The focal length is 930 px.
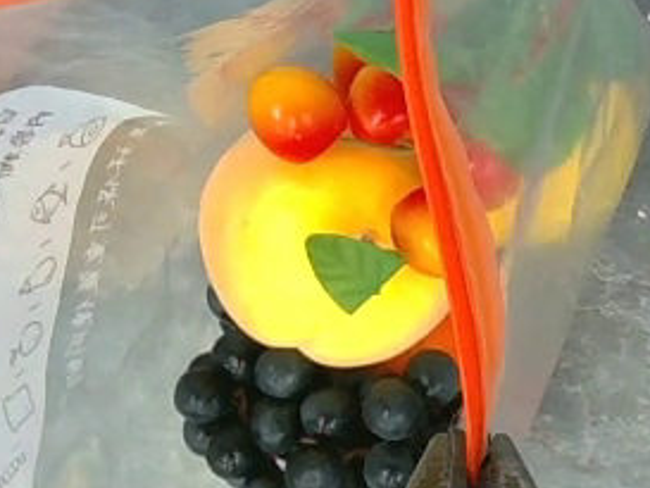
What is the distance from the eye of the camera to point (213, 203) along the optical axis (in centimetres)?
23.8

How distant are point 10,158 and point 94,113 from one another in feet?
0.064

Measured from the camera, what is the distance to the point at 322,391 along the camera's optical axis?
0.873 feet

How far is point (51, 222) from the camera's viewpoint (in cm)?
21.5

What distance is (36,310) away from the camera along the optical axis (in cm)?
22.2

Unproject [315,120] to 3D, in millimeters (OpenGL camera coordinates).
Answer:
(-1, 29, -226)

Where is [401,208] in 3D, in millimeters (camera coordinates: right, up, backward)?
(19, 9, -231)

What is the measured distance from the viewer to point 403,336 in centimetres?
24.7

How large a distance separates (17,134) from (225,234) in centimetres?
5.9

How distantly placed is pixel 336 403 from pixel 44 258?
90 millimetres

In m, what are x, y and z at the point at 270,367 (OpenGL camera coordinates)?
(-0.015, -0.034, -0.260)

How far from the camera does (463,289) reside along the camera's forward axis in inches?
4.73

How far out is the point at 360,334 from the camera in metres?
0.242

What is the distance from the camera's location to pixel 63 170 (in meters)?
0.210

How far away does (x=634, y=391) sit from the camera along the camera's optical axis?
14.06 inches
